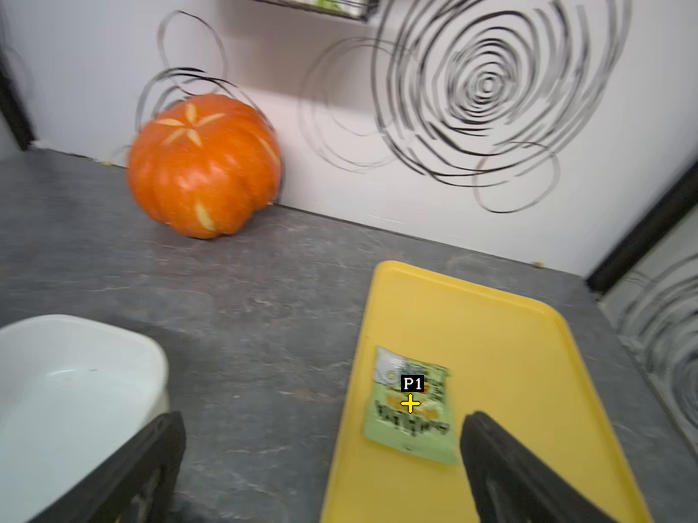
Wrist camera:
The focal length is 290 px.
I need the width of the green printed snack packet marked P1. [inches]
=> Around 3 inches
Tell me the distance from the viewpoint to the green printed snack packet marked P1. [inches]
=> Around 12 inches
